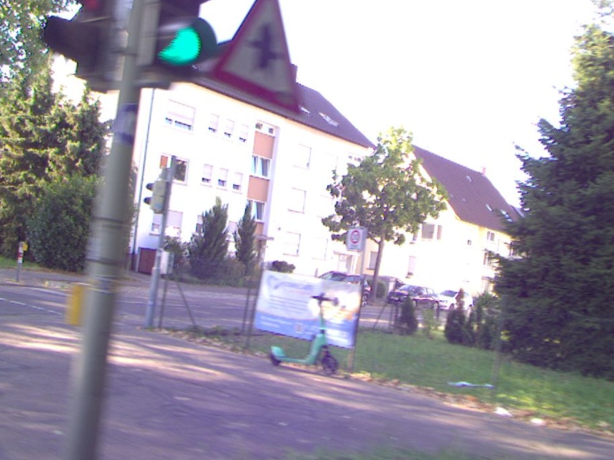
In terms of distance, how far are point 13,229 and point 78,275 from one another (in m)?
5.63

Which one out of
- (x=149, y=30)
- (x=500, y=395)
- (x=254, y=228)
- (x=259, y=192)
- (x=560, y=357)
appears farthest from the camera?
(x=259, y=192)

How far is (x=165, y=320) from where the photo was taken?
16.5 metres

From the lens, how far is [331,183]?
158 feet

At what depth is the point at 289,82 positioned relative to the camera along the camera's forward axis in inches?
163

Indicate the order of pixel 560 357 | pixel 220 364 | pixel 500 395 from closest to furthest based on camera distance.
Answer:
pixel 220 364
pixel 500 395
pixel 560 357

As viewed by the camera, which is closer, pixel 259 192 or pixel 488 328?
pixel 488 328

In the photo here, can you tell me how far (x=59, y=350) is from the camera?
9.94 metres

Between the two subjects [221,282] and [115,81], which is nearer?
[115,81]

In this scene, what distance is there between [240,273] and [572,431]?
2894cm

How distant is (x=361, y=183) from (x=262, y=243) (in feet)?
32.1

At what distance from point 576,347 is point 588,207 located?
3.22 m

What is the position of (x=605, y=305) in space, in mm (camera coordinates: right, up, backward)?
(6843, -1676, -15855)

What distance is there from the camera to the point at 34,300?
1724 cm

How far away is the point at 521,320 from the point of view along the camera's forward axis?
16.9 meters

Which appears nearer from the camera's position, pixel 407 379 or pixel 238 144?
pixel 407 379

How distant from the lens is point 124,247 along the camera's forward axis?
3354mm

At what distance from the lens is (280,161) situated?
145 feet

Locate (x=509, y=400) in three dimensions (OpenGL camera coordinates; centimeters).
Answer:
(317, -257, -1082)

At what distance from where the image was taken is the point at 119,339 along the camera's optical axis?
343 centimetres

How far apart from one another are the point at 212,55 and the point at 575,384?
12.6 metres

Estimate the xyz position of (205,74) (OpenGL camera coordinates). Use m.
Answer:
(-0.48, 0.70, -3.37)

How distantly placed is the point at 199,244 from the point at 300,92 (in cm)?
3077
